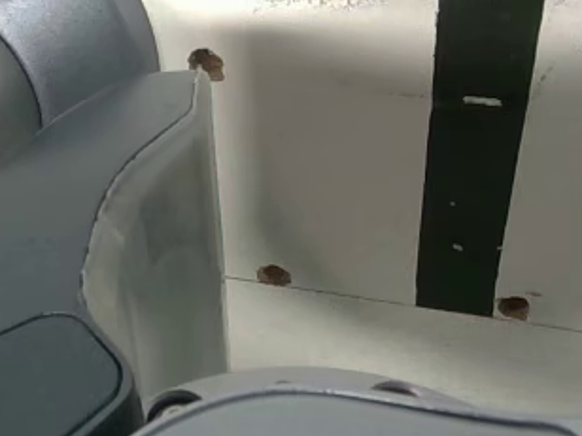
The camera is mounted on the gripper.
As seen in the photo, which lies farther from the camera: the surface at <545, 225> or the surface at <27, 304>?
The surface at <545, 225>
What's the range from the camera to the surface at <67, 335>?
7.1 cm
Is the surface at <401, 197> set back farther from the camera than the surface at <376, 310>?
No
I want the one farther from the camera, the surface at <407, 304> or the surface at <87, 87>.
The surface at <407, 304>
Tell me how far it is between the surface at <545, 225> and the surface at <376, 310>.
5.4 cm
If I drew a straight line from the surface at <87, 87> to the surface at <401, 197>, how long would it be?
8.1 cm
